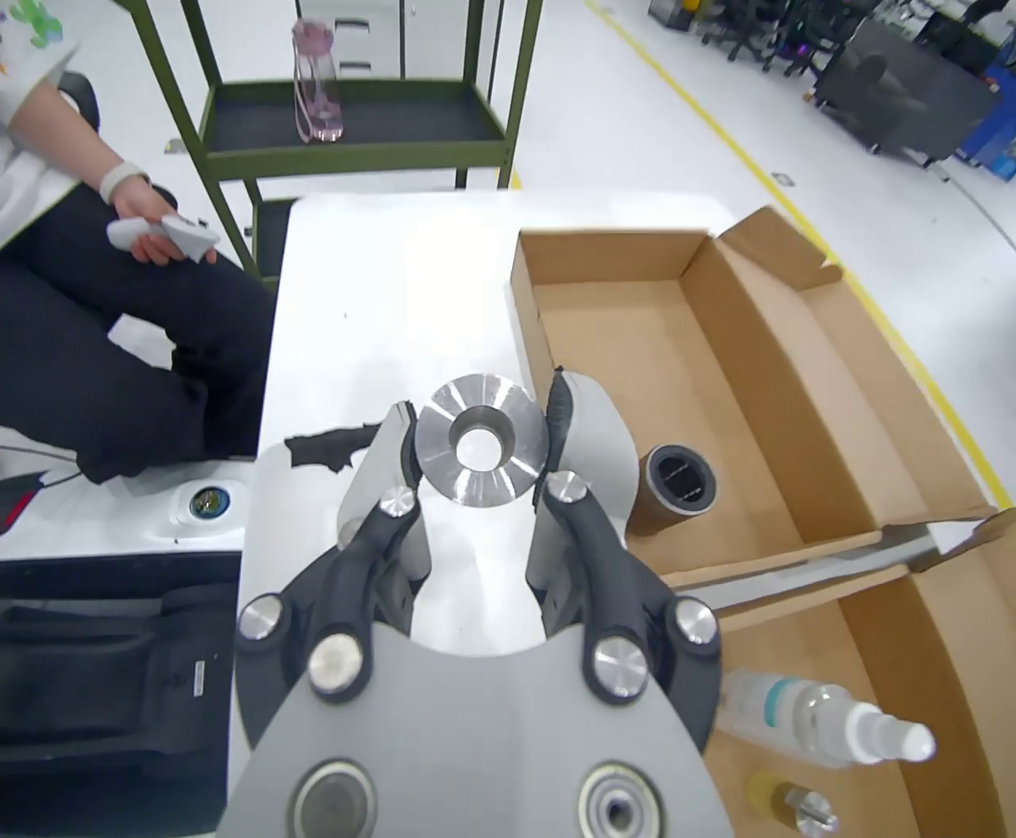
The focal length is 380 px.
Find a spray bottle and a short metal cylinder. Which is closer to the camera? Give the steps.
Spray bottle: at (806, 720), depth ~ 16.6 cm
Short metal cylinder: at (675, 475), depth ~ 26.7 cm
Depths: 16.6 < 26.7
Answer: spray bottle
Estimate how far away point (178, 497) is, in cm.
48.5
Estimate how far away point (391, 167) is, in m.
0.785
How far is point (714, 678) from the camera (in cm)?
6.0
